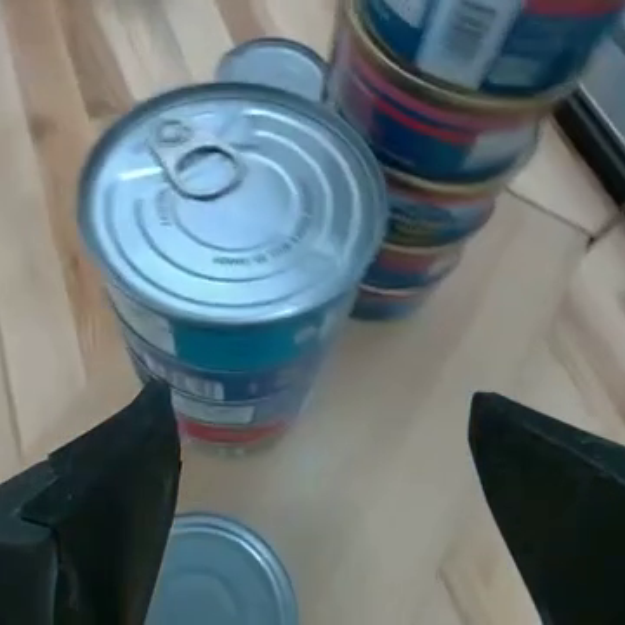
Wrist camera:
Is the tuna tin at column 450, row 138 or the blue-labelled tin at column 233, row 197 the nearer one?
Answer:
The blue-labelled tin is in front.
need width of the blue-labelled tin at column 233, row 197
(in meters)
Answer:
My estimate is 0.085 meters.
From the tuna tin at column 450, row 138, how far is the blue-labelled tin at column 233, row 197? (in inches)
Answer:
It comes to 3.1 inches.
